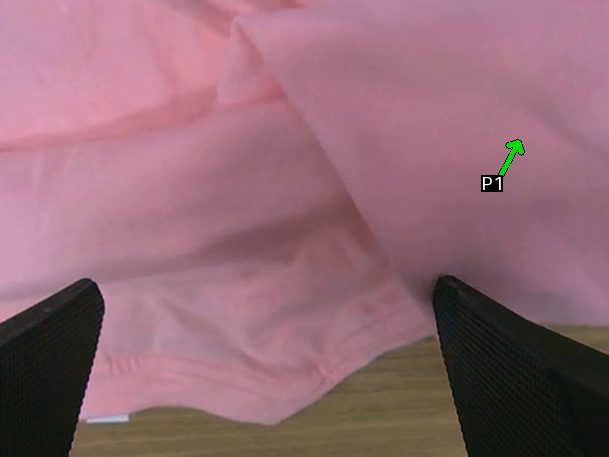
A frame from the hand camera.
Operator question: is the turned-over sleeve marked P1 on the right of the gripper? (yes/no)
yes
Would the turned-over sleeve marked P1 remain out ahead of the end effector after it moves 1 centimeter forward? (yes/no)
yes
